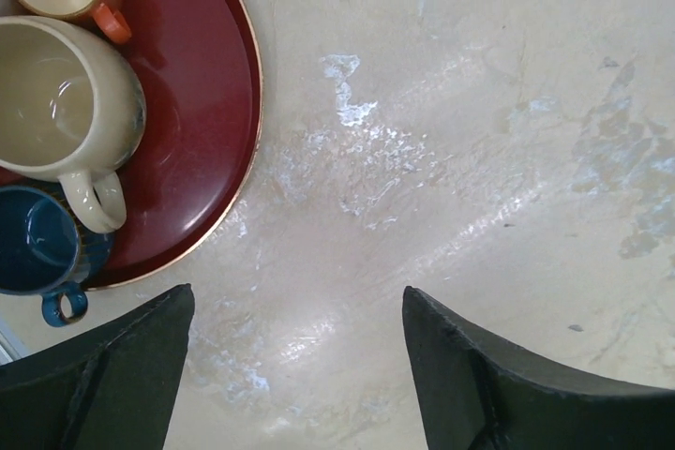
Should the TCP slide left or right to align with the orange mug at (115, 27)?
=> left
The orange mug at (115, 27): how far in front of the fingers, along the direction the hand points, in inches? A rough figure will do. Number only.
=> 7
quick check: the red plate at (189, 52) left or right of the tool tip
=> left
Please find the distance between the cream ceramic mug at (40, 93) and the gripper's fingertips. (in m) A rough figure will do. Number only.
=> 0.27
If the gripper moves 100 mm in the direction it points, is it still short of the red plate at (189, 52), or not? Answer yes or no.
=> Yes
